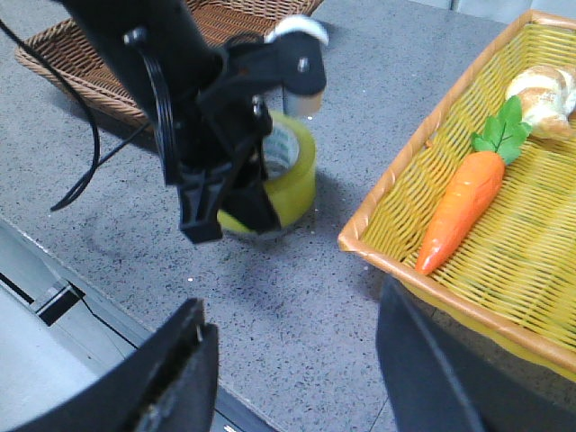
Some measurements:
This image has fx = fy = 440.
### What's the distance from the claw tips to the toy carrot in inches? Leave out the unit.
11.9

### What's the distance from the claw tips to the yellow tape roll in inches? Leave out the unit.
10.5

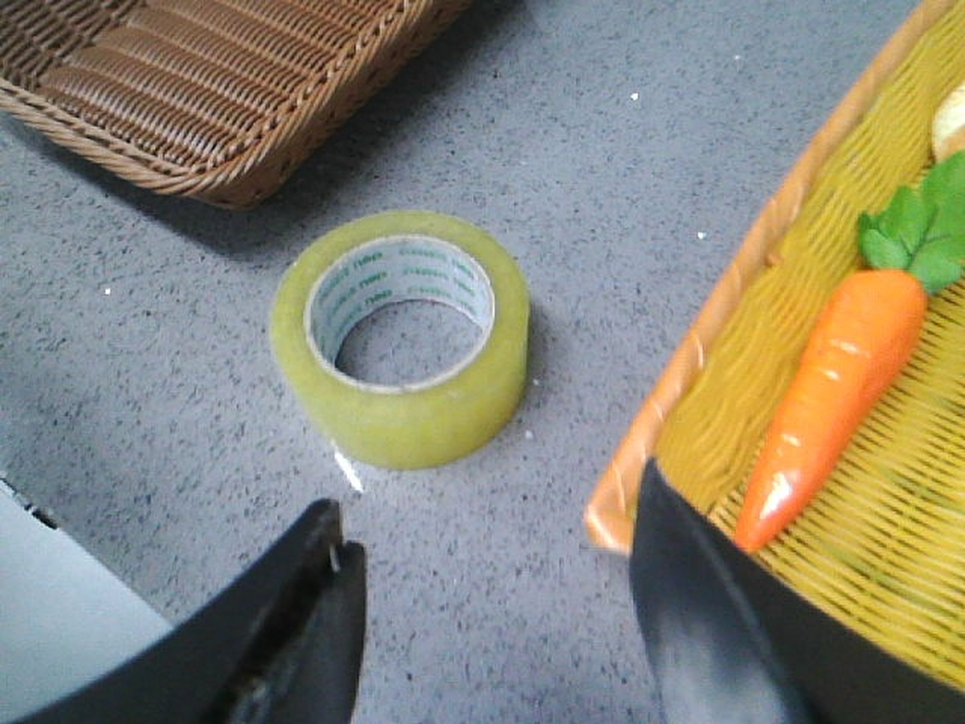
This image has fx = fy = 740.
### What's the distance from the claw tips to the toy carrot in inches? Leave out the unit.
9.7

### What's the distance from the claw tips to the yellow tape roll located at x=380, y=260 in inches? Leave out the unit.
9.7

